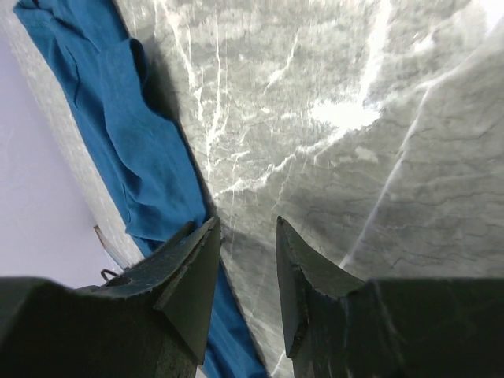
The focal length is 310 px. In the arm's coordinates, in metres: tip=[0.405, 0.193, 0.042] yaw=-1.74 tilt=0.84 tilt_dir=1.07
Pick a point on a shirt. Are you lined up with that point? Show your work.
Shirt: at (119, 133)
Going straight down, the gripper lands at: (284, 201)
Error right in the picture ≈ -0.136 m
Error up in the picture ≈ 0.002 m
Picture right, in the arm's axes = (cos(yaw), sin(yaw)) = (cos(-1.74), sin(-1.74)) = (-0.168, -0.986)
Picture up, in the arm's axes = (-sin(yaw), cos(yaw)) = (0.986, -0.168)
Move = error right × picture right + error up × picture up = -0.136 × (-0.168, -0.986) + 0.002 × (0.986, -0.168) = (0.025, 0.134) m
Target = tip + move = (0.405, 0.193) + (0.025, 0.134) = (0.430, 0.327) m
Length of the move = √(0.025² + 0.134²) = 0.136 m
Lined up (within 0.02 m)? 0.136 ≥ 0.02, so no
